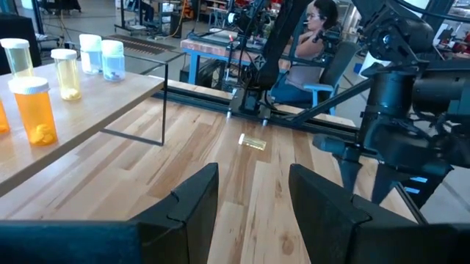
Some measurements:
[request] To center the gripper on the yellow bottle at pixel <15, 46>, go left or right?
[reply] left
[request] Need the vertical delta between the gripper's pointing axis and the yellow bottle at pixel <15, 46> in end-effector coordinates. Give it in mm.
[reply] up 58 mm
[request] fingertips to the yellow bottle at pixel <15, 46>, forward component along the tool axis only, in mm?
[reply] ~225 mm
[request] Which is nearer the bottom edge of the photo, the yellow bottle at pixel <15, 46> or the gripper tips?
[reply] the gripper tips
